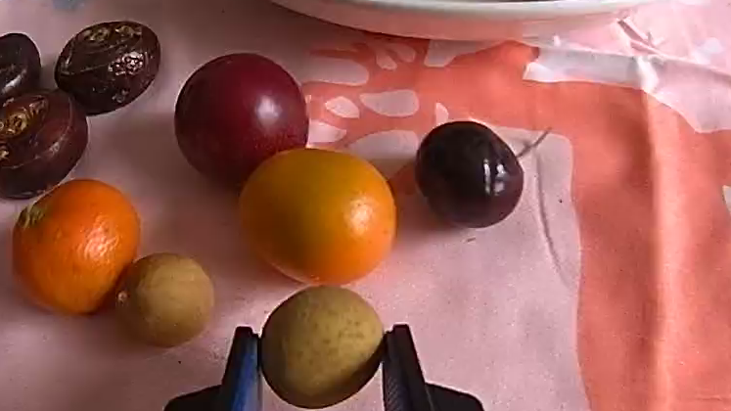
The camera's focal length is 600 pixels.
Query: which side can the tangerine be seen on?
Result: Left.
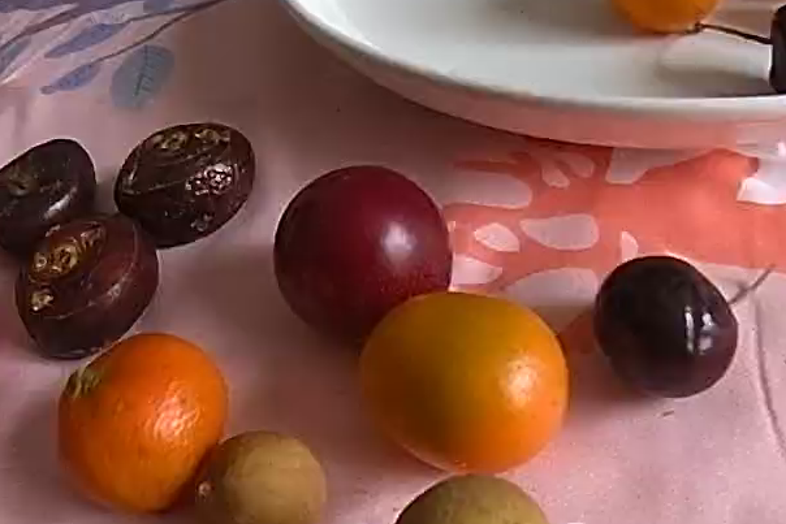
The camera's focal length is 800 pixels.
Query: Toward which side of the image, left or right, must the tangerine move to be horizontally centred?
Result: Right.
